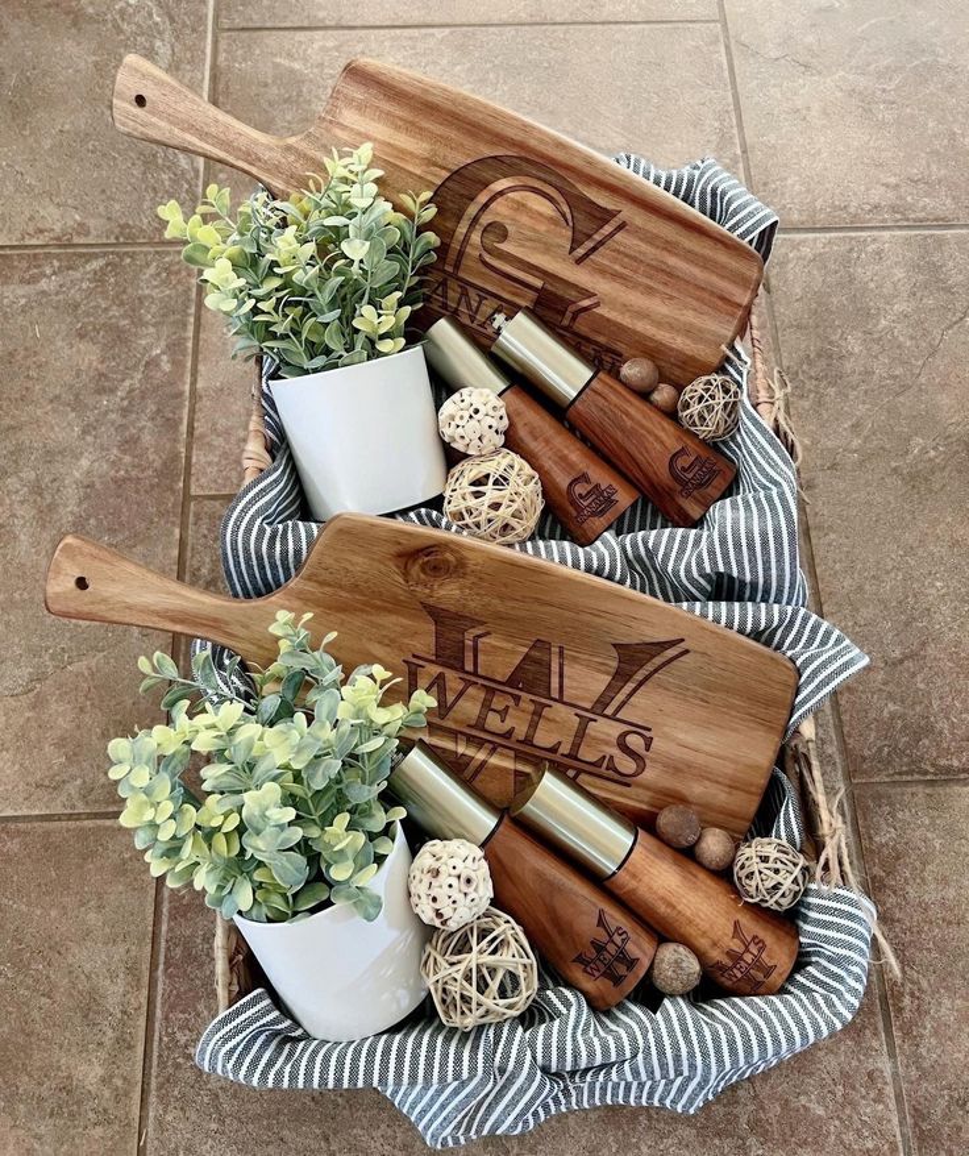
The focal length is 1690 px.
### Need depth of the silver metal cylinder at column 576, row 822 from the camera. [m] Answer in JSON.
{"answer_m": 0.997}

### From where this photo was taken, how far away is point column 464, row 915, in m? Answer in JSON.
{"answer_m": 0.936}

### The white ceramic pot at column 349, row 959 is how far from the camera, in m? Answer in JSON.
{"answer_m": 0.929}

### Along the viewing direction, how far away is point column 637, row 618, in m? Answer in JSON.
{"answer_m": 1.021}

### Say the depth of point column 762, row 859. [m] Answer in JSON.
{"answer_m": 1.007}

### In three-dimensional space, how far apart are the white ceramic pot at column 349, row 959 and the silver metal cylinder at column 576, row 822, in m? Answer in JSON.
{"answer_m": 0.159}

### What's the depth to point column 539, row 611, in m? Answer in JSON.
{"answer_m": 1.022}

